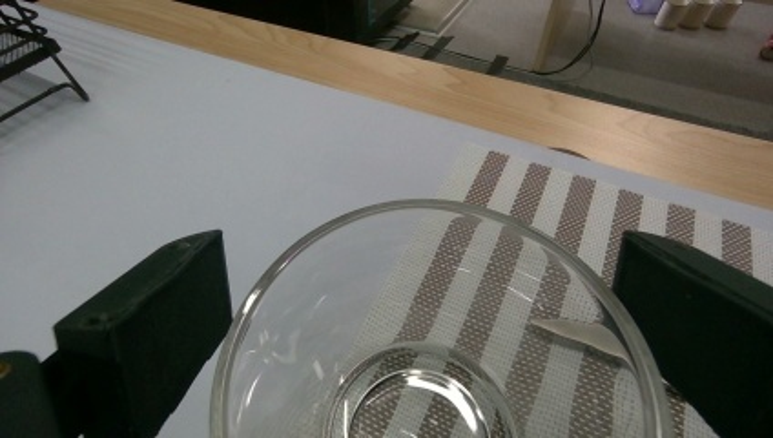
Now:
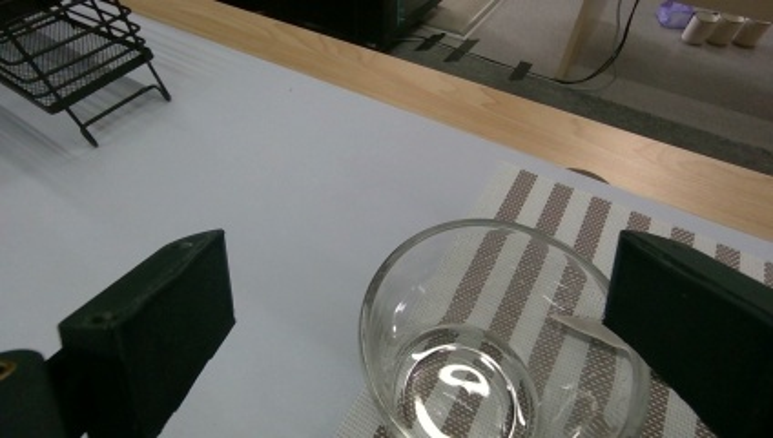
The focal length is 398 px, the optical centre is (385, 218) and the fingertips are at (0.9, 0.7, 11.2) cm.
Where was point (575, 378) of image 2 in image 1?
[567, 400]
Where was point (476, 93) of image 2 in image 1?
[439, 74]
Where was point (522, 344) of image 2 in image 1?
[498, 360]
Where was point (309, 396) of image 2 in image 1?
out of view
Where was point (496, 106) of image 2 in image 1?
[462, 86]
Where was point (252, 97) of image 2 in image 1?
[183, 91]
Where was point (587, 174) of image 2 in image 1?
[567, 152]
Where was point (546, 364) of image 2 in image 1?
[529, 383]
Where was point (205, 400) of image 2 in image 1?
out of view
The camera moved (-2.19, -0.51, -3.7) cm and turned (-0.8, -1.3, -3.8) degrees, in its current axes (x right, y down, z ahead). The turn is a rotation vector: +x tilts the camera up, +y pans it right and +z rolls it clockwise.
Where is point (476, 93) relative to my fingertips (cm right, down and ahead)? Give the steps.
Match in image 1: (439, 74)
Lens distortion: small
With the camera's turn undone = (439, 74) rotated by (0.8, 1.3, 3.8) degrees = (458, 71)
Shift in y = 71 - 93 = -22 px
Pixels from centre = 71 - 218 = -147 px
Depth = (focal length · move down - pixels from centre · move ahead) / shift = (398 · (-0.51) - (-147) · (-3.7)) / (-22) = (-202.98 - 543.9) / (-22) = -746.88 / (-22) = 33.9 cm
Right of the camera = (x - centre x) · depth / focal length = (476 - 385) · 33.9 / 398 = 7.8 cm
Down from the camera = (y - centre y) · depth / focal length = (93 - 218) · 33.9 / 398 = -10.6 cm
From the fingertips = (right, down, depth) - fingertips = (7.8, -10.6, 33.9) - (0.9, 0.7, 11.2) = (6.9, -11.3, 22.7) cm
Would closing now pinch that exact spot? no
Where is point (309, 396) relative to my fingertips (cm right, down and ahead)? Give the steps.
Match in image 1: out of view, so can't triangulate
Depth by eye ≈ 17.5 cm
Right of the camera = (x - centre x) · depth / focal length = (309 - 385) · 17.5 / 398 = -3.3 cm
Down from the camera = (y - centre y) · depth / focal length = (396 - 218) · 17.5 / 398 = 7.8 cm
From the fingertips = (right, down, depth) - fingertips = (-3.3, 7.8, 17.5) - (0.9, 0.7, 11.2) = (-4.2, 7.1, 6.3) cm
Would closing now pinch that exact spot? no
